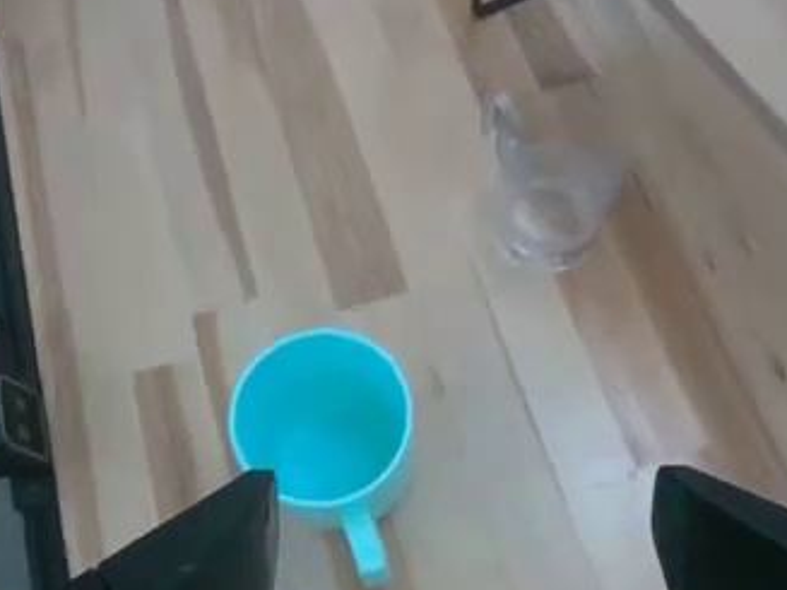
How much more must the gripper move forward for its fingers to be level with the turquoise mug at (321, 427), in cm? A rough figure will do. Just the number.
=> 29
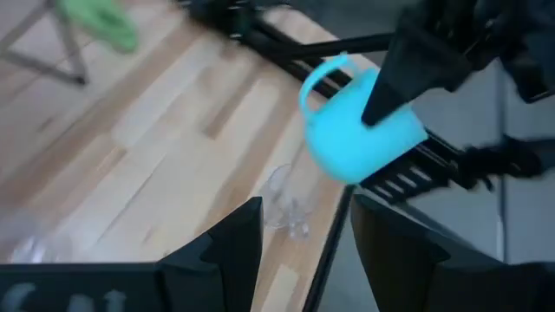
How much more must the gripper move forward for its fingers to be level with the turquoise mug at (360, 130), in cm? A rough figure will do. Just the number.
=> 14
